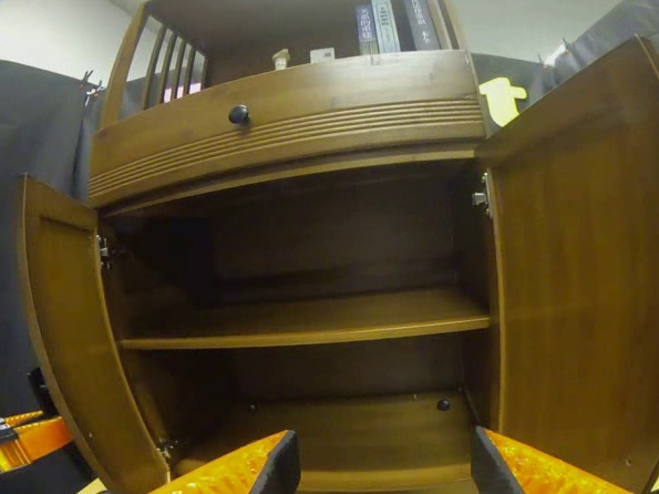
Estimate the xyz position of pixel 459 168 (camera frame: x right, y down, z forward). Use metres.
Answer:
(0.189, -0.137, 0.498)

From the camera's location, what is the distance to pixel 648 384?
0.374 ft

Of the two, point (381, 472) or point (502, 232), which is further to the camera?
point (381, 472)

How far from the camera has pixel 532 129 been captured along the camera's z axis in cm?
23.4

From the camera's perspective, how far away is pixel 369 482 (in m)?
0.45

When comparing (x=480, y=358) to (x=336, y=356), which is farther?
(x=336, y=356)

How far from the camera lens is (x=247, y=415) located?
2.464 ft

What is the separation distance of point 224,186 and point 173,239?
34.1 cm

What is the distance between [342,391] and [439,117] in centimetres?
73.7

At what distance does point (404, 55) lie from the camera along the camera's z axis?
0.38 metres

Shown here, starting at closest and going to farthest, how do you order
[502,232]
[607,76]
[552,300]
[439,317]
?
1. [607,76]
2. [552,300]
3. [502,232]
4. [439,317]

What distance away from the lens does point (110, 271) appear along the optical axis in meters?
0.51

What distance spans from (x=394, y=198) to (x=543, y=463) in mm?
701

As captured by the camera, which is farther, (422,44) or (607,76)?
(422,44)

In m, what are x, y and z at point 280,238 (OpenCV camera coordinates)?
(-0.111, -0.023, 0.804)

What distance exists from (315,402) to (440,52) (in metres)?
0.85

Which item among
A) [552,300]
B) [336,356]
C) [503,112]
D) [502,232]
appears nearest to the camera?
[552,300]

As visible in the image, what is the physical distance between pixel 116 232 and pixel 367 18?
1.990 ft

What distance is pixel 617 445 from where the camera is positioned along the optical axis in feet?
0.42

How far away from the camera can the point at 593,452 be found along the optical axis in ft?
0.50

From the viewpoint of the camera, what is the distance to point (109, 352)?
0.47 m

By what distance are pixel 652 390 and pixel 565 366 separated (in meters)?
0.11

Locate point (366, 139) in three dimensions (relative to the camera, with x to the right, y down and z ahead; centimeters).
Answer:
(3.7, -13.9, 38.5)
